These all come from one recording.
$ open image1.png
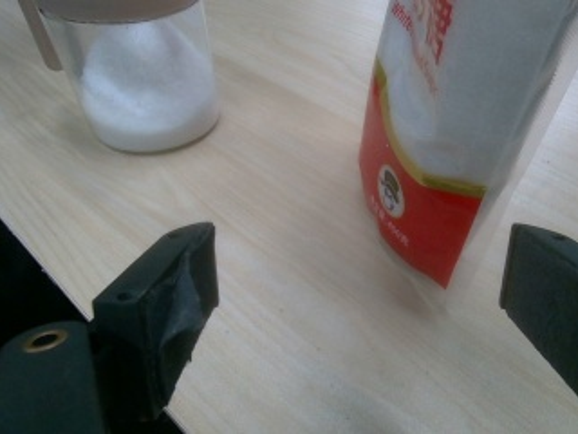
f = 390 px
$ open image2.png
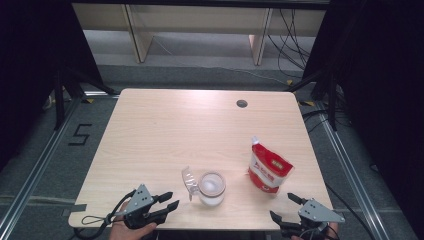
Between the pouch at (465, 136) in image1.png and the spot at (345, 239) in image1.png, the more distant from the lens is the spot at (345, 239) in image1.png.
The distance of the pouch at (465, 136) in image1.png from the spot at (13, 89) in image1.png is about 31 cm.
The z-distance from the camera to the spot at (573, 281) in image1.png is 7 cm.
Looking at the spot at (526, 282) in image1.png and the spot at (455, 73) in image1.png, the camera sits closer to the spot at (526, 282) in image1.png.
